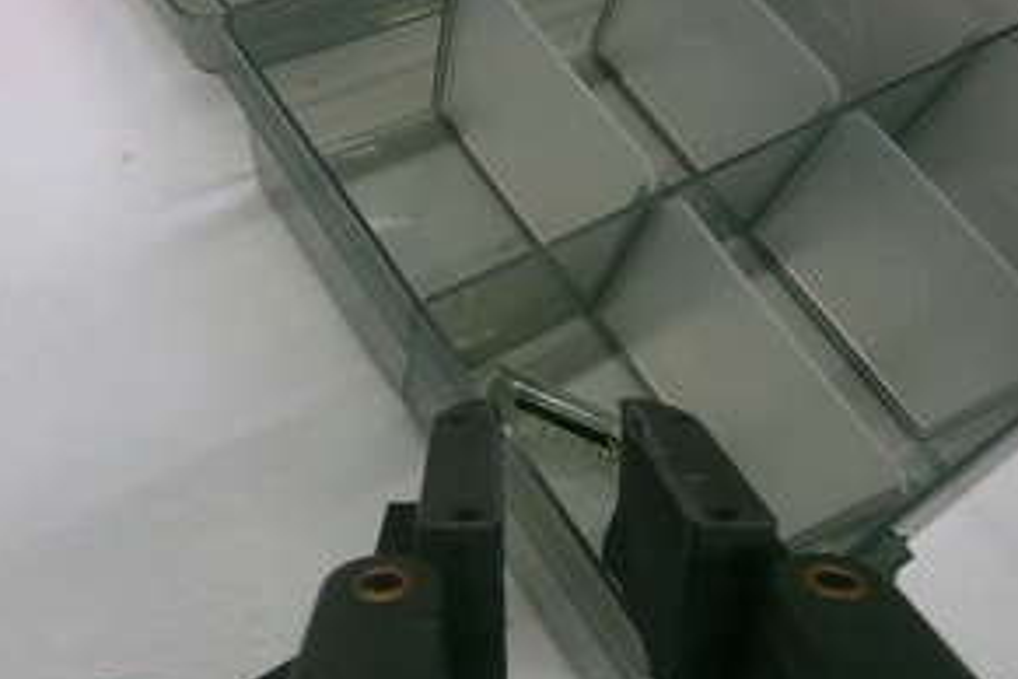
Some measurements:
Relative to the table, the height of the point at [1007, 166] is 1 inch.
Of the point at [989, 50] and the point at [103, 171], the point at [103, 171] is lower.
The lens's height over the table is 6 inches.
